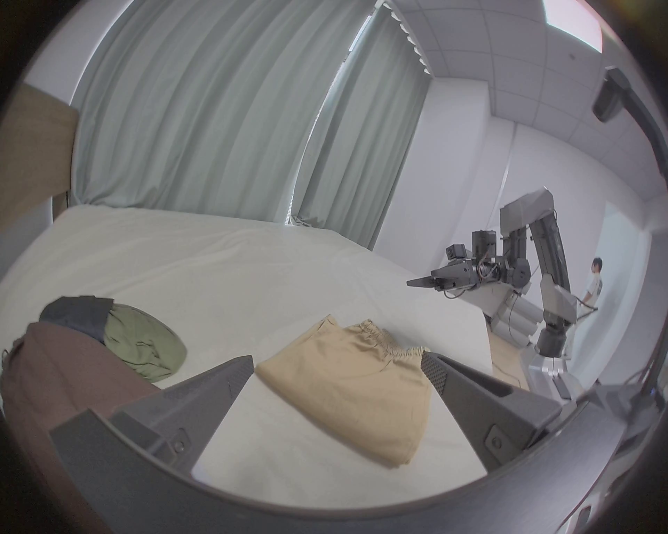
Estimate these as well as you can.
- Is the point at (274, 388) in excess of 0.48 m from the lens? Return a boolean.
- false
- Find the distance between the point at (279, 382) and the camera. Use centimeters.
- 22.1 cm
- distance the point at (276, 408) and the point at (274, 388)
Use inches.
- 1.2 in
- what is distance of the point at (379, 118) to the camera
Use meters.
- 1.419 m
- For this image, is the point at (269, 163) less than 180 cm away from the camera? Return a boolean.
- true
